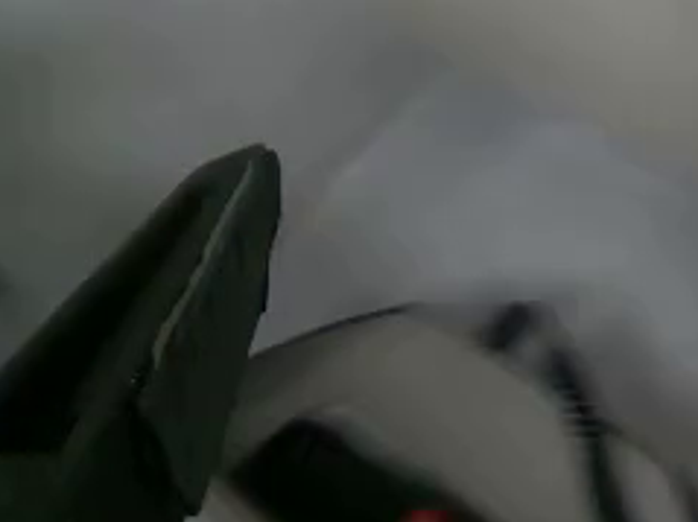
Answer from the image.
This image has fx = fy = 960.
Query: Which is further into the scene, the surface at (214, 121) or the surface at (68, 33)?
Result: the surface at (214, 121)
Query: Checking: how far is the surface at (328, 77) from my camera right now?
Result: ~99.7 centimetres
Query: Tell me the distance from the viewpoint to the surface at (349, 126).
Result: ~105.0 centimetres
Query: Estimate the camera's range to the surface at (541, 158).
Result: ~99.7 centimetres
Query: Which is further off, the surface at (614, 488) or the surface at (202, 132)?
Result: the surface at (202, 132)
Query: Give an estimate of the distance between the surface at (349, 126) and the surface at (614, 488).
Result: ~57.4 centimetres
